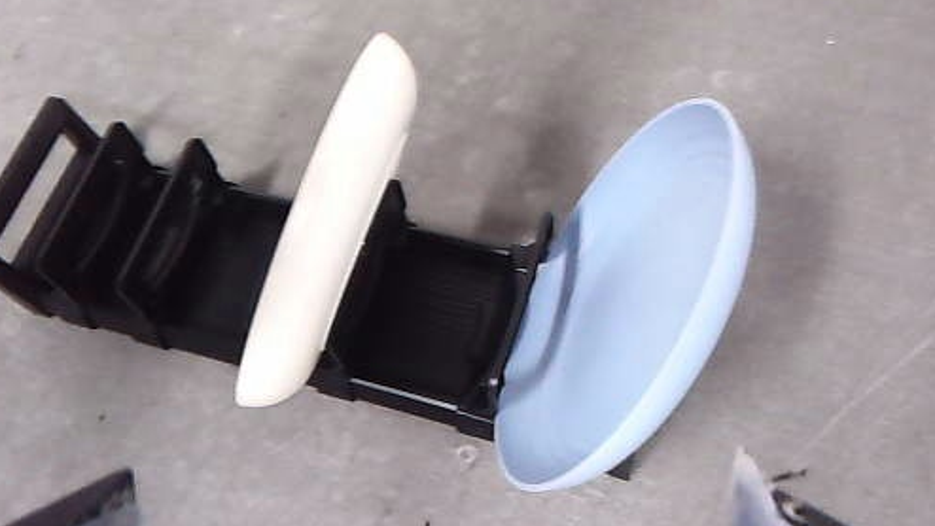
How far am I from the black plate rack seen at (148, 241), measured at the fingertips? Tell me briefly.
The gap is 42.2 cm.
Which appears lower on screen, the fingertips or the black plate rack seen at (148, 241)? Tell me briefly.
In the photo, the fingertips appear lower than the black plate rack seen at (148, 241).
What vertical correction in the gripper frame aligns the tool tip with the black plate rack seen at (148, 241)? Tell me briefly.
Shift 6.2 cm down.
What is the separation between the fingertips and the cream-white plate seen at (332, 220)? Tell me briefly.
approx 22.9 cm
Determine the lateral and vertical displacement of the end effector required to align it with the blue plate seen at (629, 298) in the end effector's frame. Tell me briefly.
Shift 9.5 cm right and 6.9 cm down.
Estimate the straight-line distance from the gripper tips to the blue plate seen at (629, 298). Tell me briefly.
Approximately 31.6 cm.
